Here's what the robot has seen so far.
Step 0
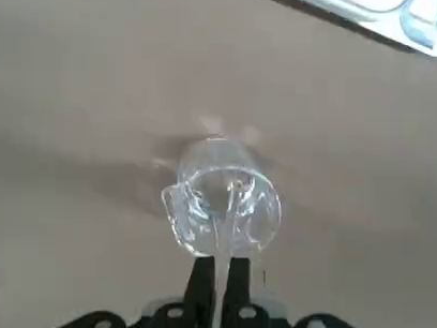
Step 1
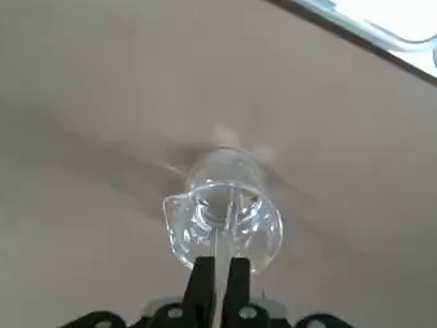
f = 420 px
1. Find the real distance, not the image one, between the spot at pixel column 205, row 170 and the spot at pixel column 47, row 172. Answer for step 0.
0.111 metres
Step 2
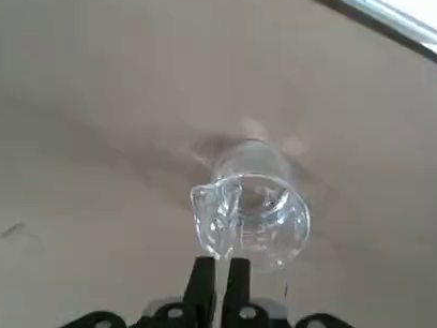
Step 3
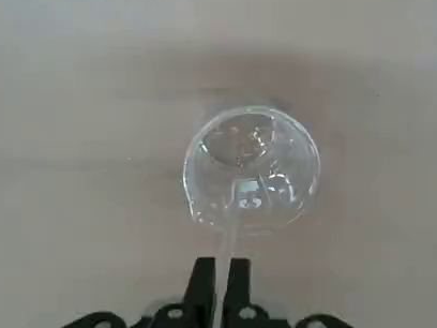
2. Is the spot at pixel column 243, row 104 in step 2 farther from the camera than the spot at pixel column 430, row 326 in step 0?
No
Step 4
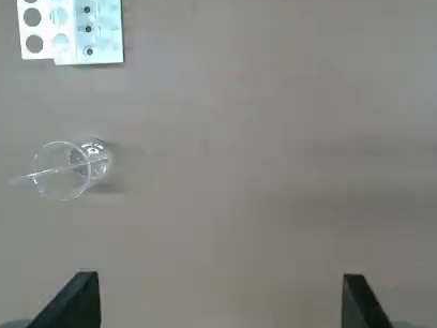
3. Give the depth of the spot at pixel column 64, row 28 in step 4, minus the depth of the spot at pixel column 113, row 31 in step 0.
0.265 metres
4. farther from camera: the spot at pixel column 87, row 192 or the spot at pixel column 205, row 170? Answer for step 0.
The spot at pixel column 87, row 192
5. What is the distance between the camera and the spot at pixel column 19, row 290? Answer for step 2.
0.328 metres
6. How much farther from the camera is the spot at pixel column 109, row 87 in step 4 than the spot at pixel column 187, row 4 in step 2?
0.372 metres
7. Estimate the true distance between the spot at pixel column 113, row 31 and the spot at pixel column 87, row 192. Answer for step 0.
0.108 metres
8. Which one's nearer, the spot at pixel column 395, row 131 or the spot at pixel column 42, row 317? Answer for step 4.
The spot at pixel column 42, row 317
